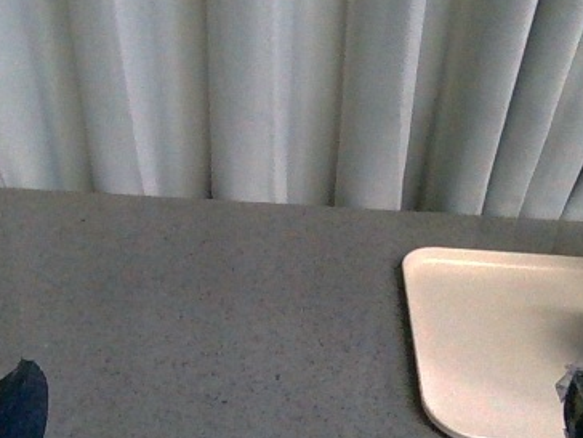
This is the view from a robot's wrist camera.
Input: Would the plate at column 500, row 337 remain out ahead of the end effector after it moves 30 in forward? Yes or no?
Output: No
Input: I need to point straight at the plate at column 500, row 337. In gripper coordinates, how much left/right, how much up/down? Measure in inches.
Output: Right 7.5 in and down 9.1 in
